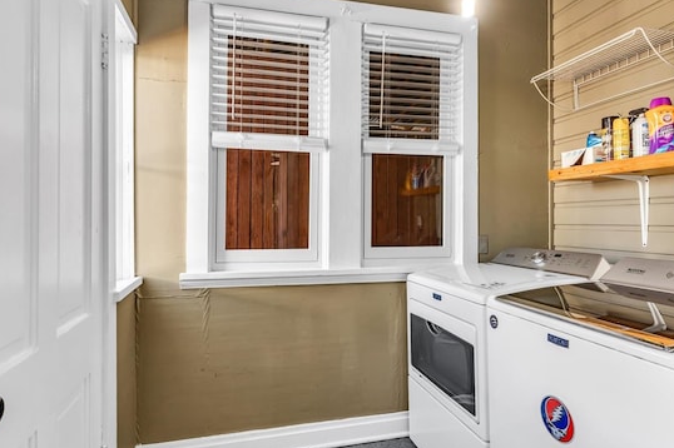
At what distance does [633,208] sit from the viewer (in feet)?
6.78

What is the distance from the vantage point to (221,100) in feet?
6.73

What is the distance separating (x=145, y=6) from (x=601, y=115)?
237 centimetres

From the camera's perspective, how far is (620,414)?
1.07 metres

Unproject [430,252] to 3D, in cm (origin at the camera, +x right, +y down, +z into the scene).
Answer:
(54, 16, 243)

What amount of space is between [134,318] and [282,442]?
0.97 metres

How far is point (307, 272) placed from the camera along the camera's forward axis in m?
2.12

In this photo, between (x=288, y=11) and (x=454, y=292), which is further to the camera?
(x=288, y=11)

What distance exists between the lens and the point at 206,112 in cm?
199

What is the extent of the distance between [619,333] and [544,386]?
1.03 ft

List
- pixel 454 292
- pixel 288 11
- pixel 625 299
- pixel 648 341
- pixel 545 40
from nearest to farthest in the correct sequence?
pixel 648 341 < pixel 625 299 < pixel 454 292 < pixel 288 11 < pixel 545 40

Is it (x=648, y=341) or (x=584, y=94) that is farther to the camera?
(x=584, y=94)

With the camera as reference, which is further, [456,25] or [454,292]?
[456,25]

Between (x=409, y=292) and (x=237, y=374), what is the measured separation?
971 mm

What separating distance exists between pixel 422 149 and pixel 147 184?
1.46 m

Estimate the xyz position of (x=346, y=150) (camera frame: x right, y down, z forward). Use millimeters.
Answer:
(49, -391, 2204)

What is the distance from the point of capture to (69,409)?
119 cm

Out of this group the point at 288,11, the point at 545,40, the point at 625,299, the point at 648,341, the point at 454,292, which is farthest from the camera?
the point at 545,40

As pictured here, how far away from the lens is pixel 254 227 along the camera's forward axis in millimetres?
2155

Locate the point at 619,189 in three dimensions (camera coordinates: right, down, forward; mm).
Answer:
(1437, -177, 2136)

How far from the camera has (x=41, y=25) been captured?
3.17ft

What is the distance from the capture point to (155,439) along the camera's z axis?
1970 mm

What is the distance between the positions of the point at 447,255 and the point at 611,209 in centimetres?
86
